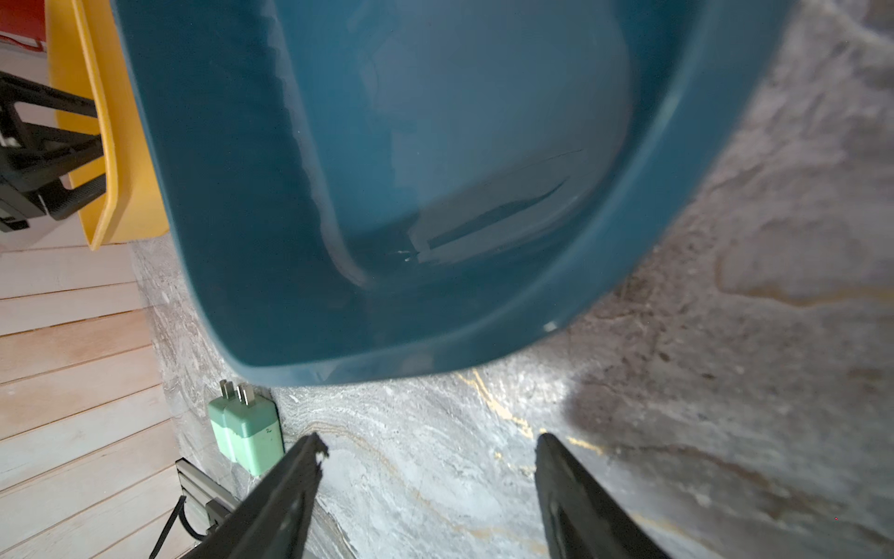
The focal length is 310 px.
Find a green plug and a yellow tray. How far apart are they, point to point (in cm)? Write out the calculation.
Green plug: pixel (249, 414), depth ≈ 24.0 cm
Yellow tray: pixel (125, 212), depth ≈ 22.3 cm
Difference across the image ≈ 16.2 cm
Depth difference = 24.0 - 22.3 = 1.7 cm
Total distance = √(difference across the image² + depth difference²) = √(16.2² + 1.7²) = 16.3 cm
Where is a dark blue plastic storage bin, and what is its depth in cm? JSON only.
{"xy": [426, 167], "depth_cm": 12.3}
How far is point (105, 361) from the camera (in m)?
0.532
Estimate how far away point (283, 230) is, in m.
0.149
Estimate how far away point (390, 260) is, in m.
0.142
